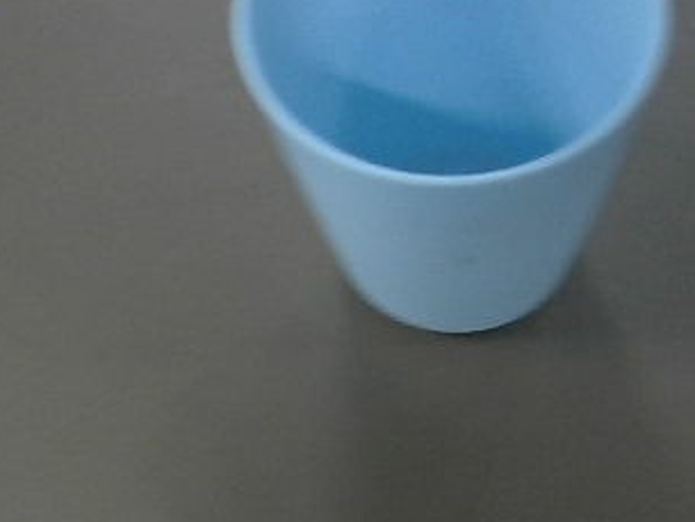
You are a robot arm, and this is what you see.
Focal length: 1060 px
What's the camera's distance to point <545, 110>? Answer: The distance between the lens and point <545, 110> is 26.1 centimeters.
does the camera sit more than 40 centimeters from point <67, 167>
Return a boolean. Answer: False
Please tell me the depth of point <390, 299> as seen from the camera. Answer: From where the picture was taken, point <390, 299> is about 25.3 centimeters away.
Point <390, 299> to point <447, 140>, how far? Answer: Measured in 3D, the distance from point <390, 299> to point <447, 140> is 4.7 centimeters.
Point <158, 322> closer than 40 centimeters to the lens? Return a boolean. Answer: True
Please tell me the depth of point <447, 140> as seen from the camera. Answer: Point <447, 140> appears at a camera distance of 27.4 centimeters.
